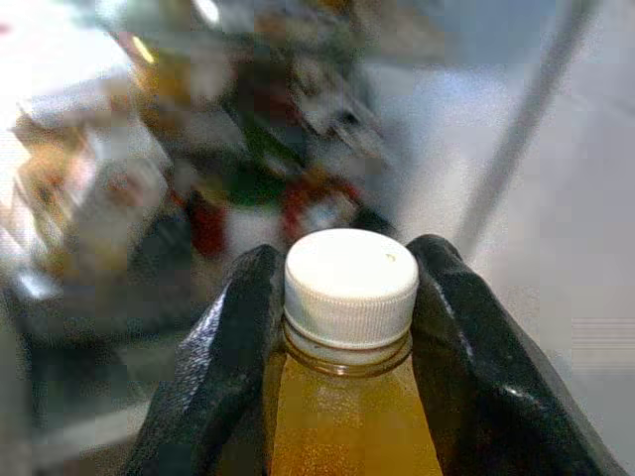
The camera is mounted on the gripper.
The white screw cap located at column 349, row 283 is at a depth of 2.9 inches.
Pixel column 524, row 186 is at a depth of 16.1 inches.
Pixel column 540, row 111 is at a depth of 15.2 inches.
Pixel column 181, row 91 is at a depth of 18.2 inches.
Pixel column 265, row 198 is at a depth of 20.1 inches.
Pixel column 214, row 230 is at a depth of 19.2 inches.
